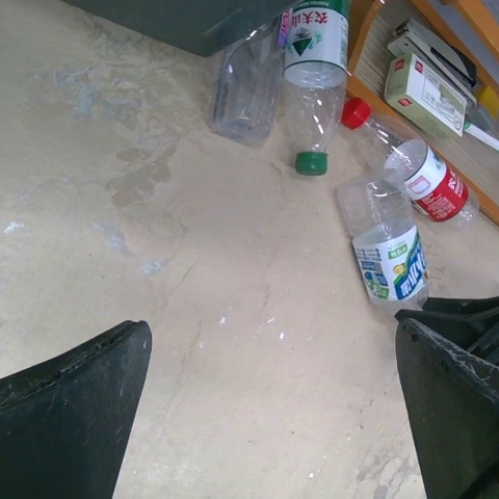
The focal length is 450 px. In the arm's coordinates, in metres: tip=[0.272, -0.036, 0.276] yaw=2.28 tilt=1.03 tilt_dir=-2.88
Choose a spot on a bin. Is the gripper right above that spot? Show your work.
Bin: at (195, 19)
Spot straight below the gripper: (91, 293)
Offset right in the picture ≈ 0.051 m
Offset up in the picture ≈ 0.210 m
Picture right, in the arm's axes = (cos(yaw), sin(yaw)) = (cos(2.28), sin(2.28)) = (-0.651, 0.759)
Picture up, in the arm's axes = (-sin(yaw), cos(yaw)) = (-0.759, -0.651)
Move = offset right * picture right + offset up * picture up = 0.051 * (-0.651, 0.759) + 0.210 * (-0.759, -0.651) = (-0.193, -0.098) m
Target = tip + move = (0.272, -0.036) + (-0.193, -0.098) = (0.079, -0.134) m
Distance to move = sqrt((-0.193)^2 + (-0.098)^2) = 0.216 m
Lined up (within 0.02 m)? 0.216 >= 0.02, so no
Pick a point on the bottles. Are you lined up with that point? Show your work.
Bottles: at (389, 251)
Spot straight below the gripper: (91, 293)
Offset right in the picture ≈ 0.283 m
Offset up in the picture ≈ 0.042 m
Picture right, in the arm's axes = (cos(yaw), sin(yaw)) = (cos(2.28), sin(2.28)) = (-0.651, 0.759)
Picture up, in the arm's axes = (-sin(yaw), cos(yaw)) = (-0.759, -0.651)
Move = offset right * picture right + offset up * picture up = 0.283 * (-0.651, 0.759) + 0.042 * (-0.759, -0.651) = (-0.216, 0.187) m
Target = tip + move = (0.272, -0.036) + (-0.216, 0.187) = (0.056, 0.151) m
Distance to move = sqrt((-0.216)^2 + 0.187^2) = 0.286 m
Lined up (within 0.02 m)? 0.286 >= 0.02, so no
